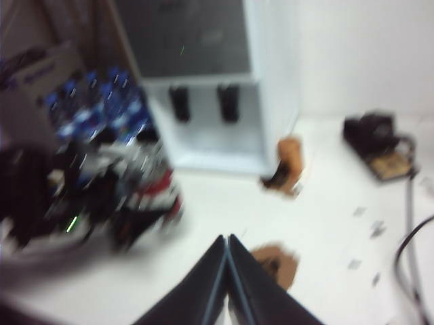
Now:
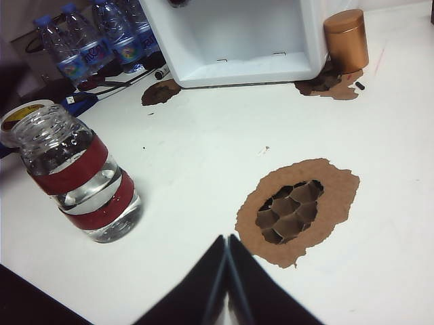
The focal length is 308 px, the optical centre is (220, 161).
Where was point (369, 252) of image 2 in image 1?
[305, 303]
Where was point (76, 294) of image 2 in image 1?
out of view
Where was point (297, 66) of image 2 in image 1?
[259, 166]
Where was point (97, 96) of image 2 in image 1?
hidden
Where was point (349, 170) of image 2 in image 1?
[294, 251]
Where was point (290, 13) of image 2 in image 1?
[256, 135]
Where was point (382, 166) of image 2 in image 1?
[311, 249]
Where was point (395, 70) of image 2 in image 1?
[319, 177]
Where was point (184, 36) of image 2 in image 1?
[178, 134]
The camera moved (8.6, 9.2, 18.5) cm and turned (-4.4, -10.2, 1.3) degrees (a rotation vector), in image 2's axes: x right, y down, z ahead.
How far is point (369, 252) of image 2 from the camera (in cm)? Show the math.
Same point in image 1: (305, 303)
Lens distortion: small
Without the rotation = (305, 303) rotated by (4.4, 10.2, -1.3) degrees = (367, 281)
Shift in y = 281 − 252 = 29 px
Pixels from centre = 281 − 161 = 120 px
Depth = (focal length × move down − pixels from centre × move ahead) ÷ shift = (308 × 9.2 − 120 × 18.5) ÷ 29 = (2833.6 − 2220) ÷ 29 = 613.6 ÷ 29 = 21.2 cm
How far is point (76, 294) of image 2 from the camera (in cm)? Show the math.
Same point in image 1: out of view, so can't triangulate
Depth ≈ 27.0 cm
